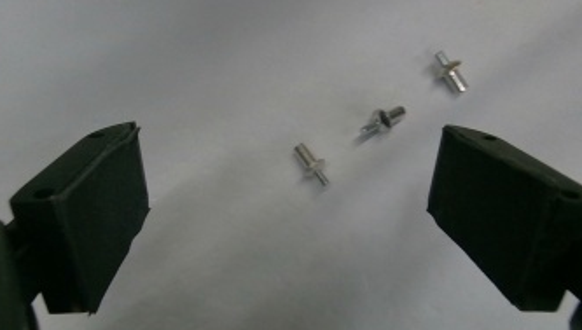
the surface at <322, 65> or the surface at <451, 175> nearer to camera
the surface at <451, 175>
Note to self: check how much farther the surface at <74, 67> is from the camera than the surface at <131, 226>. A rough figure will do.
approximately 4 cm
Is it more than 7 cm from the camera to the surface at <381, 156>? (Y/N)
Y
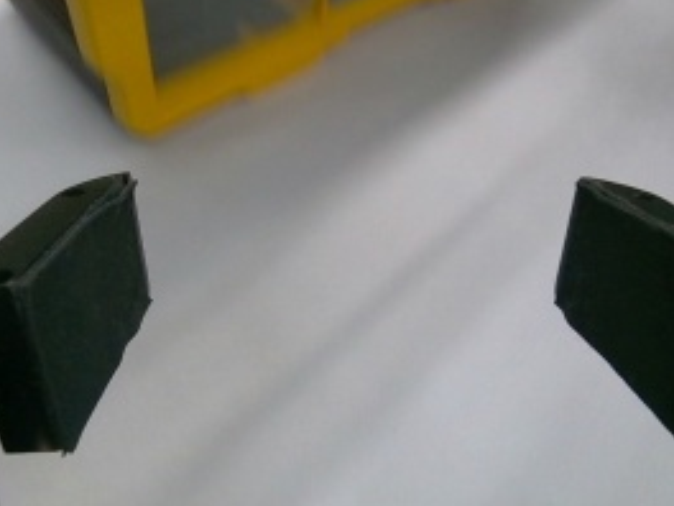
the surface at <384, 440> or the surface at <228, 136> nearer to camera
the surface at <384, 440>
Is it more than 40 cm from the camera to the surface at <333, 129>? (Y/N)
N
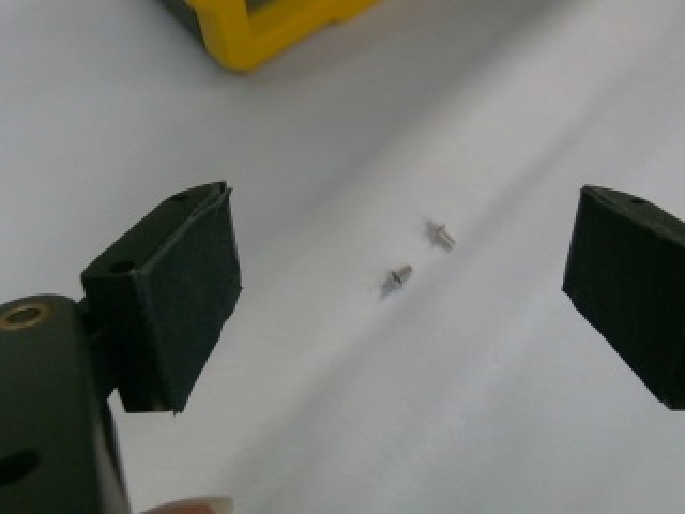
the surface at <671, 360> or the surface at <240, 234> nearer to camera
the surface at <671, 360>
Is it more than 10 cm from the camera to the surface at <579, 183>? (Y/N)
Y
